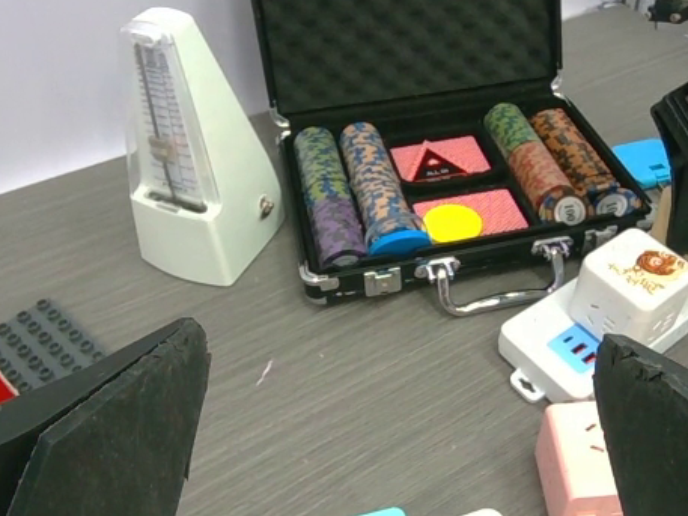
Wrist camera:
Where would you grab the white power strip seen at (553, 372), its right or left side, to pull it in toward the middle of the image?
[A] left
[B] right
A
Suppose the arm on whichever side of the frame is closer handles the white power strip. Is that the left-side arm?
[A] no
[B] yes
A
